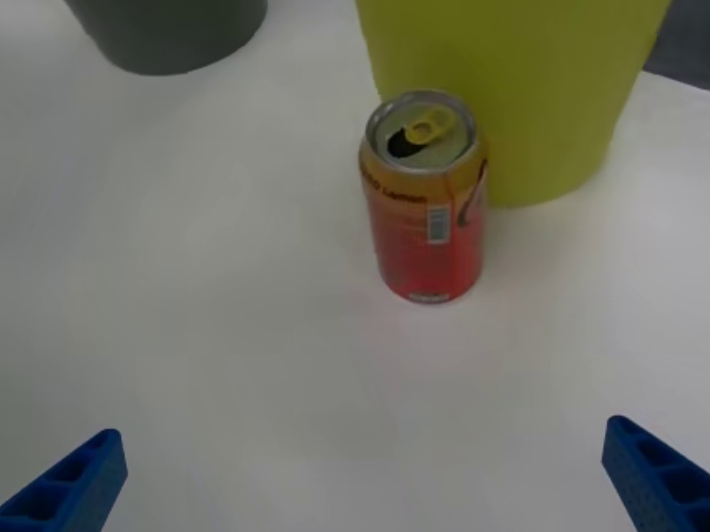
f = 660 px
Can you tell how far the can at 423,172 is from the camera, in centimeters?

approx. 29.9 cm

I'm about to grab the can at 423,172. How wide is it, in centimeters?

approx. 5.8 cm

